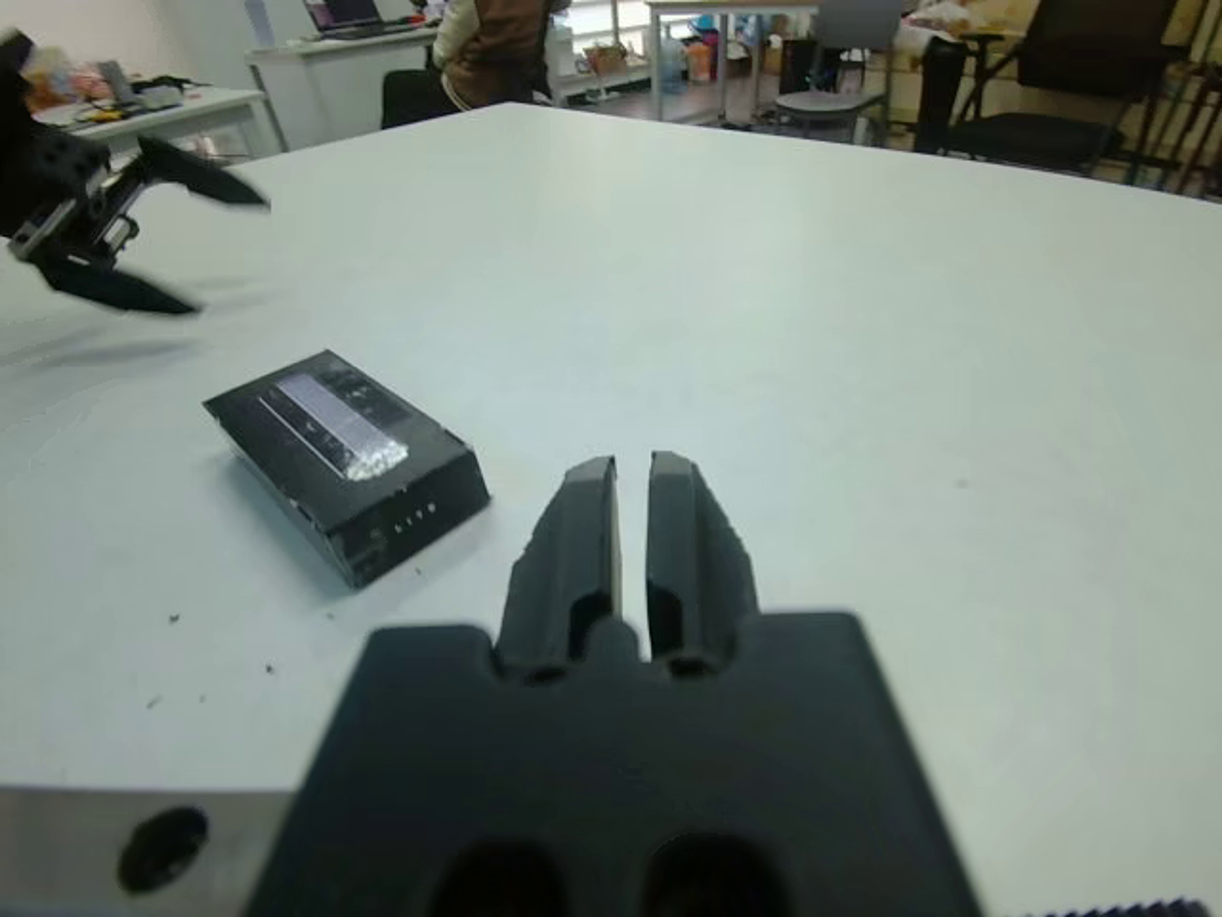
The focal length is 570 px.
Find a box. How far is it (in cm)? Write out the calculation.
Pixel: (367, 472)
Endpoints: (281, 503), (410, 404)
Size in pixels = sqrt((410 - 281)^2 + (503 - 404)^2) = 163 px
Physical size ≈ 5.7 cm
Distance from the camera = focal length * physical size / size in pixels = 570 * 5.7 / 163 = 19.9 cm
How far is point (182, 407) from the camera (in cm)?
27.5
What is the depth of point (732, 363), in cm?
27.6
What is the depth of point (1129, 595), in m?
0.163
